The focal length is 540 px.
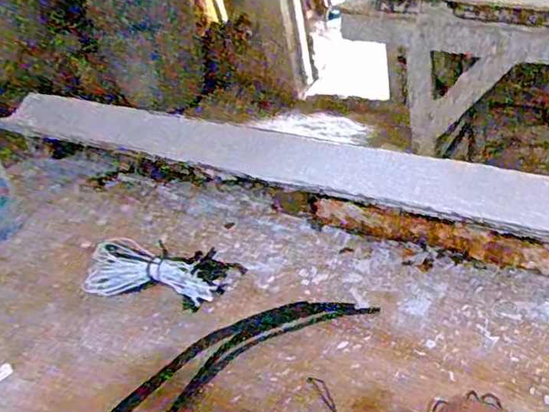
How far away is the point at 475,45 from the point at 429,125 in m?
0.28

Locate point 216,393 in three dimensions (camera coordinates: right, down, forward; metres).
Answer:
(-0.049, 0.170, 0.511)

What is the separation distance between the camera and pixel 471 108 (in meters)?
1.52

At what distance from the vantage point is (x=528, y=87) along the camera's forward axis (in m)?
1.41

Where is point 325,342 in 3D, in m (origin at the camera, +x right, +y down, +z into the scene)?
(0.052, 0.134, 0.535)

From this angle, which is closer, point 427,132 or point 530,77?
point 530,77

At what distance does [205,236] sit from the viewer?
737 millimetres

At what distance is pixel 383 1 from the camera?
1492 mm

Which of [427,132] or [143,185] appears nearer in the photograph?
[143,185]

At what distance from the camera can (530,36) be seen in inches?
52.20

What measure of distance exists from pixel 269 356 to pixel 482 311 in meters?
0.22

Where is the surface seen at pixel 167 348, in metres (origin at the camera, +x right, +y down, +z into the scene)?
(-0.103, 0.145, 0.587)

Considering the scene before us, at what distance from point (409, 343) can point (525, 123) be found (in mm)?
1213

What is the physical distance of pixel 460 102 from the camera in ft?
5.02

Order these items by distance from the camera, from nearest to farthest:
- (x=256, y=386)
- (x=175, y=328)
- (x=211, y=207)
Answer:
(x=256, y=386) → (x=175, y=328) → (x=211, y=207)

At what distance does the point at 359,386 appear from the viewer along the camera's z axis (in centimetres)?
48.4

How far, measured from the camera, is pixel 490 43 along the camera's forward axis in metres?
1.40

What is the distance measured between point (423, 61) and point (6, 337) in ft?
4.15

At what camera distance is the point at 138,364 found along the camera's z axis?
1.908 feet

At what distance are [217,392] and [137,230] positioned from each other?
0.32m

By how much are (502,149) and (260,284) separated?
1.16 metres

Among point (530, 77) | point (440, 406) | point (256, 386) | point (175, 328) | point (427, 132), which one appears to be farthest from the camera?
point (427, 132)

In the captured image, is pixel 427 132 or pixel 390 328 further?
pixel 427 132
